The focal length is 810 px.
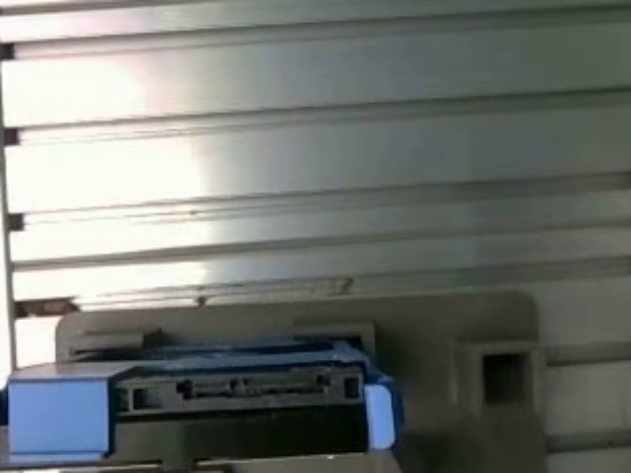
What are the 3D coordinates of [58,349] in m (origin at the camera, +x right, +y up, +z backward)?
(-0.115, -0.050, -0.363)

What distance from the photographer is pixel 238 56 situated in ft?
1.238

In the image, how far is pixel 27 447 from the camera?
21.0cm

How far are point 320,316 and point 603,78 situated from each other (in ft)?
0.569

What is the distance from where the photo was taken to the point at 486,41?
37.9 centimetres

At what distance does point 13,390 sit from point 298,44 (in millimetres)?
223

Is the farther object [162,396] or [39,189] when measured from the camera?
[39,189]

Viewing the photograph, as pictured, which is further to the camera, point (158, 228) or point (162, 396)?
point (158, 228)

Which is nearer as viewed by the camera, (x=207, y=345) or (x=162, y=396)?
(x=162, y=396)

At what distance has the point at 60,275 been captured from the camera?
371 mm

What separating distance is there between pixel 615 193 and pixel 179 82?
0.689 ft

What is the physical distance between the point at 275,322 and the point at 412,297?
63 mm

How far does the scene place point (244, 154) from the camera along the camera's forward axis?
37.5 centimetres

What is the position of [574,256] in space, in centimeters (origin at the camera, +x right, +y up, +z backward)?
(12.1, -1.0, -37.5)

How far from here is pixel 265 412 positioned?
217 millimetres

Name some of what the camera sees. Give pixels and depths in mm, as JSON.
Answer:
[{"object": "disk", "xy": [224, 412], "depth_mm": 217}]

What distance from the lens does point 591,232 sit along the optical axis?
1.233 feet

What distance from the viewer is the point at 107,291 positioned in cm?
37.1
